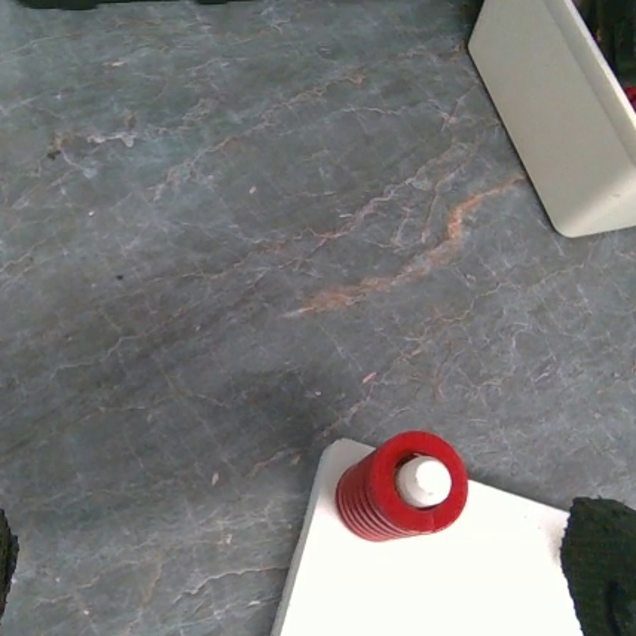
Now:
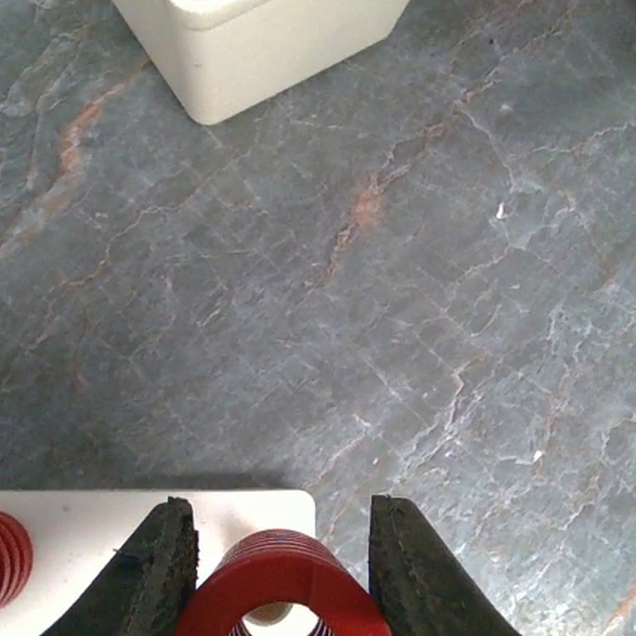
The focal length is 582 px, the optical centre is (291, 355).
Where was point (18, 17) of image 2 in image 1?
[431, 123]
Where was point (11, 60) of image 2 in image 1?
[422, 150]
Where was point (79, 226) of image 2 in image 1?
[454, 280]
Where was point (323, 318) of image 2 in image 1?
[625, 404]
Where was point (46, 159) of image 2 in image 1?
[437, 225]
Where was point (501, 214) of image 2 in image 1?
out of view
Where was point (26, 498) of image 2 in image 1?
hidden
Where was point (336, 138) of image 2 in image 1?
out of view
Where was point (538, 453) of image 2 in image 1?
out of view
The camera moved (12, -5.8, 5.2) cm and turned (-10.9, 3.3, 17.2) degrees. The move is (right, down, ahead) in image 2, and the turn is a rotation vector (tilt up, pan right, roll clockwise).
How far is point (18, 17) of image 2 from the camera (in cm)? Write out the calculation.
Match in image 1: (431, 123)
Lens distortion: small
Without the rotation = (431, 123) rotated by (10.9, -3.3, -17.2) degrees = (310, -44)
Parallax in x = 310 − 18 = 292 px
Pixels from centre = 310 − 291 = 19 px
Depth = (focal length × move right − pixels from centre × move ahead) ÷ parallax = (582 × 12 − 19 × 5.2) ÷ 292 = (6984 − 98.8) ÷ 292 = 6885.2 ÷ 292 = 23.6 cm
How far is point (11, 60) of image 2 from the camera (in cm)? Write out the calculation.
Match in image 1: (422, 150)
Lens distortion: small
Without the rotation = (422, 150) rotated by (10.9, -3.3, -17.2) degrees = (309, -10)
Parallax in x = 309 − 11 = 298 px
Pixels from centre = 309 − 291 = 18 px
Depth = (focal length × move right − pixels from centre × move ahead) ÷ parallax = (582 × 12 − 18 × 5.2) ÷ 298 = (6984 − 93.6) ÷ 298 = 6890.4 ÷ 298 = 23.1 cm
